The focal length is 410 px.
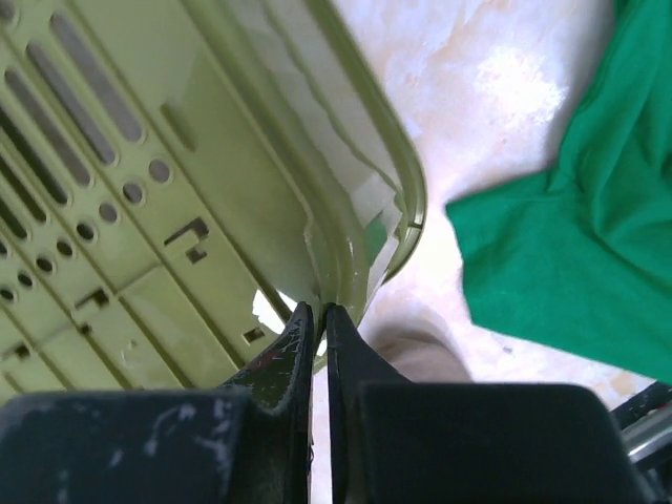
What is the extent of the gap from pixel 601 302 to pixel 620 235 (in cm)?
5.3

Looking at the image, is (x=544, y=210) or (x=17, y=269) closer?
(x=17, y=269)

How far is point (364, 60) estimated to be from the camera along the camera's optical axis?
0.26m

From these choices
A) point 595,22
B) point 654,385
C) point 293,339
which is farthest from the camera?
point 654,385

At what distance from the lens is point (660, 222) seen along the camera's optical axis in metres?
0.23

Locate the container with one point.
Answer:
(137, 179)

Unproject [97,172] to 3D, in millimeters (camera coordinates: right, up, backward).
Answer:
(-112, 39, -191)

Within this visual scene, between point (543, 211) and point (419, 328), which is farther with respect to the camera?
point (419, 328)

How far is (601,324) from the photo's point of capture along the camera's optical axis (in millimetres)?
274

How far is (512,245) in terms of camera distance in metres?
0.27

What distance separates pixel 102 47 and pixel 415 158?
0.603 feet

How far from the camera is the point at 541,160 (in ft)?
0.84

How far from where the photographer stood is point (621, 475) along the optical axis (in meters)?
0.03

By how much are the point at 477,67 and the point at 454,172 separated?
0.07 meters

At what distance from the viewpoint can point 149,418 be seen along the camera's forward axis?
0.106 ft

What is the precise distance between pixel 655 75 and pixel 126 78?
266 mm

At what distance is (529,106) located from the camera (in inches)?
9.84

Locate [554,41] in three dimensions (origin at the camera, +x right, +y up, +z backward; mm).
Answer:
(127, 124, -236)
